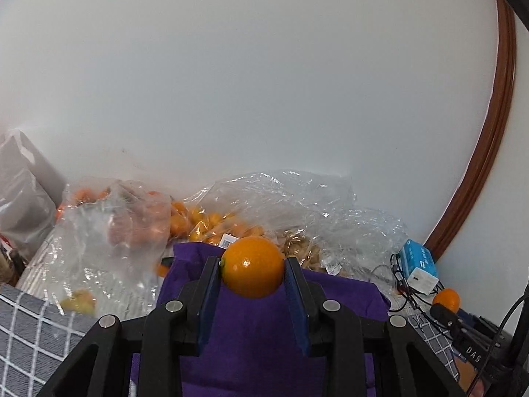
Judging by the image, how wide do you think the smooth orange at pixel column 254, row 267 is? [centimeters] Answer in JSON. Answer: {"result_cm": 3.2}
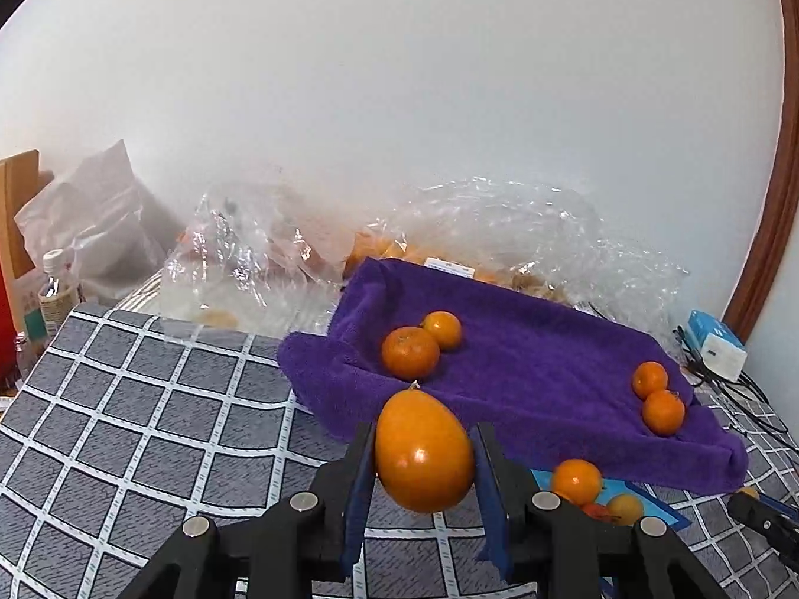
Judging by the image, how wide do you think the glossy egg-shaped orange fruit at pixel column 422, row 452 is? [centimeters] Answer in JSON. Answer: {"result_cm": 2.8}
